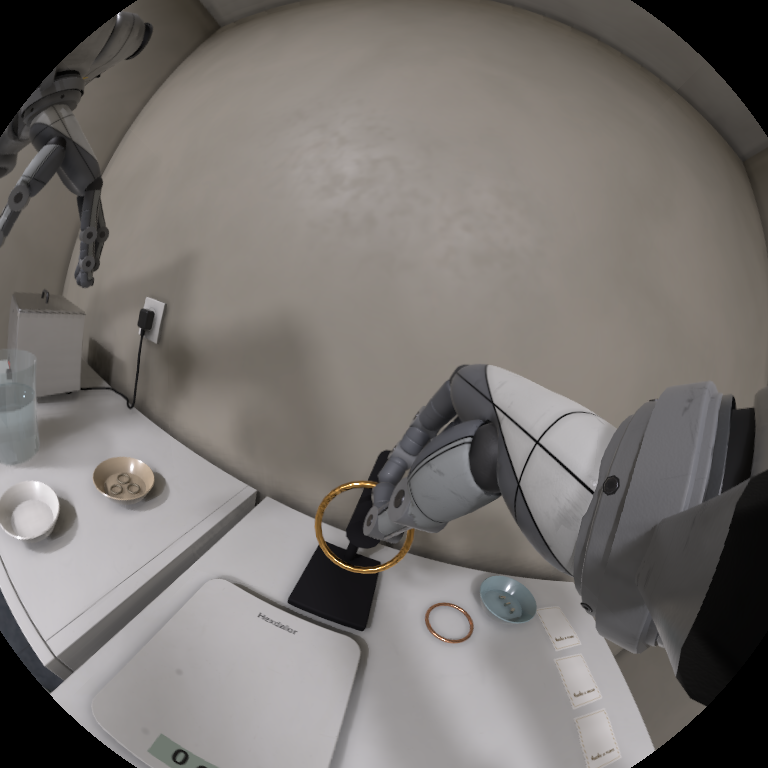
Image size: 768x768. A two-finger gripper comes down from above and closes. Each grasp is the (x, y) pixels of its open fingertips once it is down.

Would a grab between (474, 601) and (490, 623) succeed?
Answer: No

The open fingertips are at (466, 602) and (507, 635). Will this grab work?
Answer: Yes

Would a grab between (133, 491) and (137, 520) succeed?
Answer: Yes

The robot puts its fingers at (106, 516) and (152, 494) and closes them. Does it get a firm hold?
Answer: No

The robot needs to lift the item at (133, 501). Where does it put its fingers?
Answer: [[105, 506], [153, 503]]

